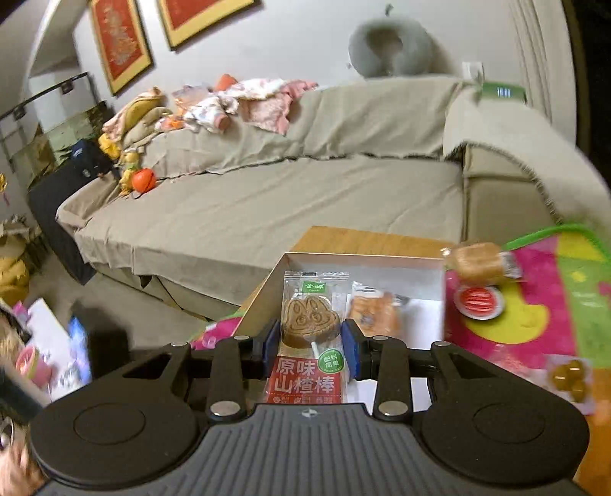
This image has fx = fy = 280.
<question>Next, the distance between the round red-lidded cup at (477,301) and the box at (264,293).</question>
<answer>9.8 inches</answer>
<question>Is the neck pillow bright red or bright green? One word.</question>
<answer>Grey</answer>
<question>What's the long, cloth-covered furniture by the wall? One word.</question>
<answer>Sofa</answer>
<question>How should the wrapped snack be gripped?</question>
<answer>Gently, to avoid crushing it</answer>
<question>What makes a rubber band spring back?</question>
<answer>Stored elastic energy</answer>
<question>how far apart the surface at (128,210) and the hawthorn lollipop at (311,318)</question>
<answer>60.3 inches</answer>
